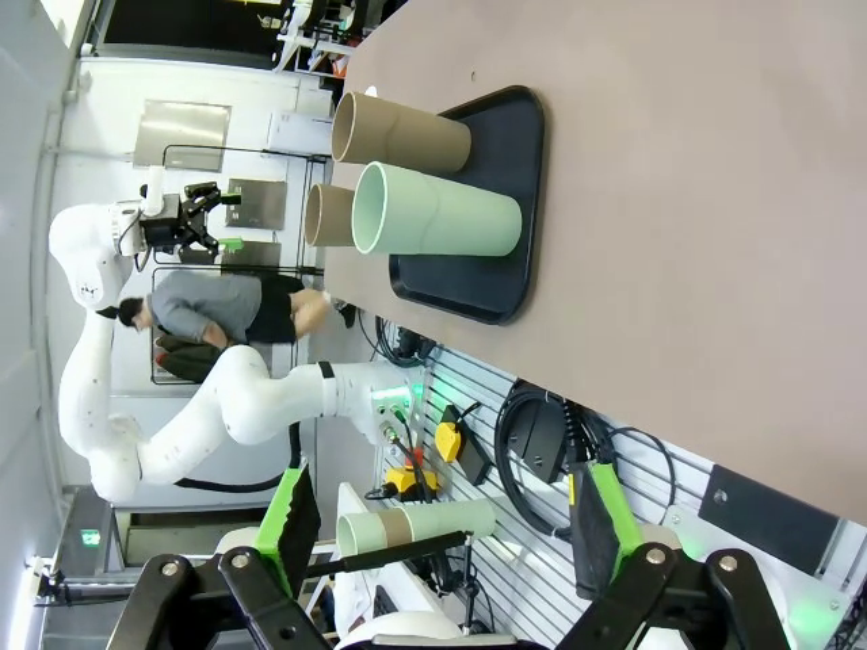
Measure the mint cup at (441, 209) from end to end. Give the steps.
Actual span ≈ 17.2 cm
Edge pixels: (352, 208), (519, 210)
Span in pixels = sqrt((519 - 352)^2 + (210 - 208)^2) = 167 px
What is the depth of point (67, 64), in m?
2.69
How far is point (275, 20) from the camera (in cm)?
297.2
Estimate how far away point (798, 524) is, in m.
0.33
